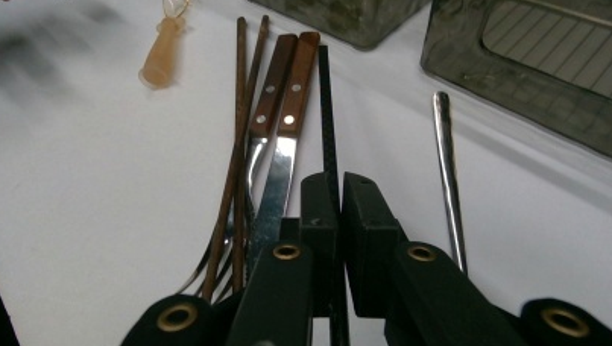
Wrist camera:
- Depth to the silver metal chopstick at <447, 167>, please. Measure in centimetres. Answer in JSON.
- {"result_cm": 18.0}
- Depth to the wood-handled fork at <263, 106>, please. Measure in centimetres. Answer in JSON.
- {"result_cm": 21.1}
- Depth to point <271, 128>, please. Measure in centimetres. Answer in JSON.
- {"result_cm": 20.7}
- Depth to the wood-handled knife at <292, 99>, please. Measure in centimetres. Answer in JSON.
- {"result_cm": 21.1}
- Depth to point <576, 110>, please. Measure in centimetres. Answer in JSON.
- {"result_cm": 16.7}
- Depth to point <81, 222>, please. Measure in centimetres. Answer in JSON.
- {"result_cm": 19.3}
- Depth difference? point <234, 116> vs. point <474, 266>. Measure in centimetres. Answer in JSON.
- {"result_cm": 7.1}
- Tell me if point <207, 132> is beyond 13 cm from the camera. Answer in JSON.
- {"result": true}
